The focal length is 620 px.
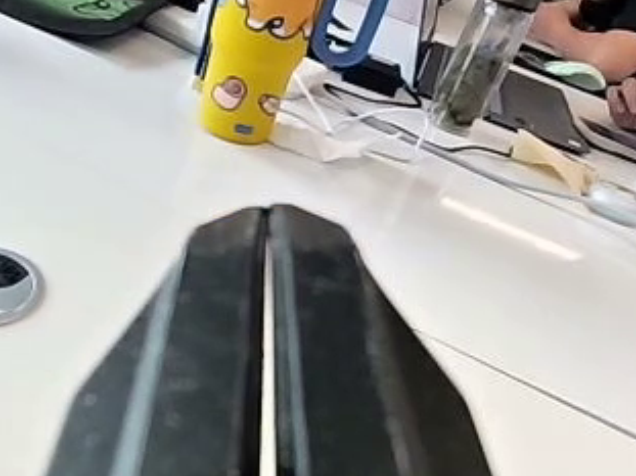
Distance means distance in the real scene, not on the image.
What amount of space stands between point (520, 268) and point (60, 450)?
48.4 cm

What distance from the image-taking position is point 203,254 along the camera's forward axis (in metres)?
0.08

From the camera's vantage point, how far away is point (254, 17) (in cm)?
46.5

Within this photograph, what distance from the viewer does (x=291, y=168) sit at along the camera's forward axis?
1.696ft

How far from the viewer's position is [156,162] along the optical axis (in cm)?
44.8

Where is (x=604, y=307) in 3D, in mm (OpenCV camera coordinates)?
(215, 52, 503)

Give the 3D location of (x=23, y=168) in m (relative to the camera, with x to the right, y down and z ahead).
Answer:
(-0.189, -0.045, 0.381)

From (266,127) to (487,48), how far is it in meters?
0.31

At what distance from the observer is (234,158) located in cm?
49.9

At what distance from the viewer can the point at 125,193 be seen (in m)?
0.40

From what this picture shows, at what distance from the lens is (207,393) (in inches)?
2.45

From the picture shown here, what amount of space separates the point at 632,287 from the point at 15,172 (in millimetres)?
494

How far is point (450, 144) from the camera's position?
2.328 ft

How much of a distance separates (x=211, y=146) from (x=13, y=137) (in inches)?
6.16

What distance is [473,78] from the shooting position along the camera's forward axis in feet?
2.38

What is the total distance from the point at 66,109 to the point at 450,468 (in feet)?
1.56

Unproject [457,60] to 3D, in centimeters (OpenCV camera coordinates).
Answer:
(15.9, -20.6, 72.9)
